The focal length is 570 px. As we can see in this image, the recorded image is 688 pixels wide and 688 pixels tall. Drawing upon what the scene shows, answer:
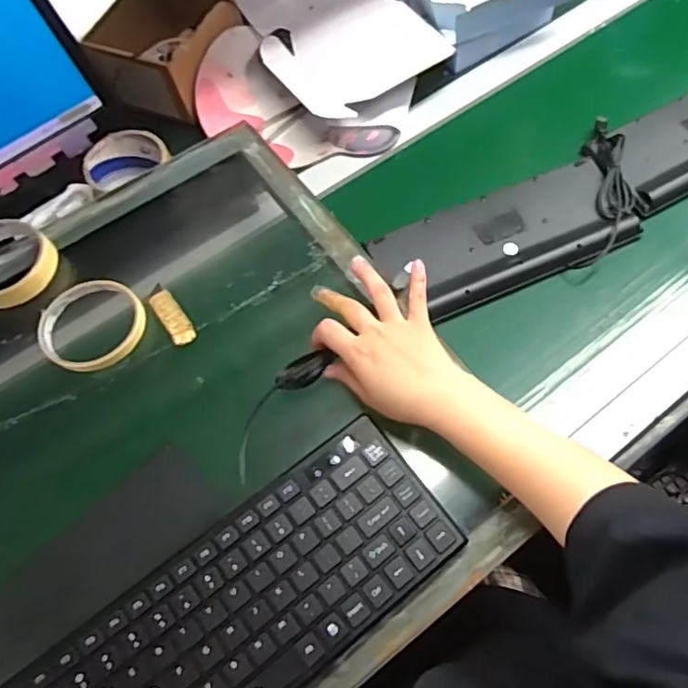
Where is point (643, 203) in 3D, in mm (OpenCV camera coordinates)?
(350, -163, 618)

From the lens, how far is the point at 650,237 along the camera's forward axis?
24.20 inches

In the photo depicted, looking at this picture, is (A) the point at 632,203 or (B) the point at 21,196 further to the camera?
(B) the point at 21,196

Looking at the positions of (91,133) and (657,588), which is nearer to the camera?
(657,588)

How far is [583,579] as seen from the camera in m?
0.341

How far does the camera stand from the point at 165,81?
724 millimetres

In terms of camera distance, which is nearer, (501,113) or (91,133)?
(91,133)

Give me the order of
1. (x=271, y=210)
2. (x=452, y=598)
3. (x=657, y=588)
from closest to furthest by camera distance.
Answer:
1. (x=657, y=588)
2. (x=452, y=598)
3. (x=271, y=210)

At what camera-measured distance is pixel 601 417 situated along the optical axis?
52.4cm

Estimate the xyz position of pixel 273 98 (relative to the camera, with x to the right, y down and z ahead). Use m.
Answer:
(-0.086, -0.322, 0.781)

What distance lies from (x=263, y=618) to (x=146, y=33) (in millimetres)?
731

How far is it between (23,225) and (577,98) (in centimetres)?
82.7

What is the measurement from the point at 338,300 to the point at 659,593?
1.002ft

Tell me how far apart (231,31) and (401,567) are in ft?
2.245

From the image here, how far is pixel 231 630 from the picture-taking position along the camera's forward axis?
15.37 inches

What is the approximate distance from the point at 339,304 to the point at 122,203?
27.2cm

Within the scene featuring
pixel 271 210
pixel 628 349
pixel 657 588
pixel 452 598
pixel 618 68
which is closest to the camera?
pixel 657 588

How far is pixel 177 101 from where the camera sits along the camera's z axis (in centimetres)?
74.1

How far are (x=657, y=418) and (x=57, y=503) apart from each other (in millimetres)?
734

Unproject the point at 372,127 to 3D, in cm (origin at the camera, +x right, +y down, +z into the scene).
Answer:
(4.1, -26.4, 70.5)

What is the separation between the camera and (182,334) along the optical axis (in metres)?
0.515

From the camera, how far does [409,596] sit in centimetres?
40.3

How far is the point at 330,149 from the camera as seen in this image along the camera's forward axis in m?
0.727
